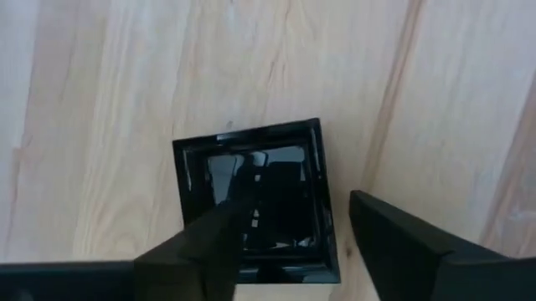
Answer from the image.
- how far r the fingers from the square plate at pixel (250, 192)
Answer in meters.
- Around 0.020 metres to the square plate at pixel (250, 192).
